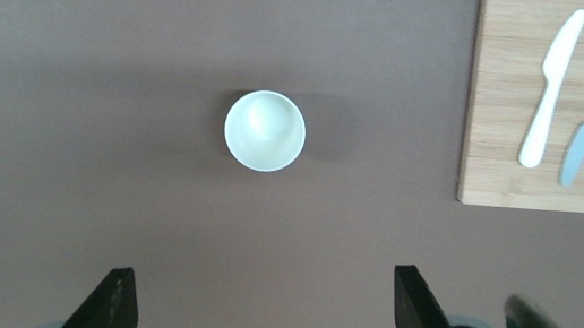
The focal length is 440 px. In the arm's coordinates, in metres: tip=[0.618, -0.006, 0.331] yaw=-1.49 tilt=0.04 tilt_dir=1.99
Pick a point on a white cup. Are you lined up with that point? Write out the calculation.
White cup: pixel (264, 122)
Going straight down, the gripper lands at: (291, 134)
Offset right in the picture ≈ -0.031 m
Offset up in the picture ≈ 0.009 m
Picture right, in the arm's axes = (cos(yaw), sin(yaw)) = (cos(-1.49), sin(-1.49)) = (0.081, -0.997)
Picture up, in the arm's axes = (-sin(yaw), cos(yaw)) = (0.997, 0.081)
Move = offset right × picture right + offset up × picture up = -0.031 × (0.081, -0.997) + 0.009 × (0.997, 0.081) = (0.006, 0.032) m
New position = tip + move = (0.618, -0.006) + (0.006, 0.032) = (0.624, 0.026) m
Distance to move = √(0.006² + 0.032²) = 0.033 m
Lined up (within 0.02 m)? 0.033 ≥ 0.02, so no
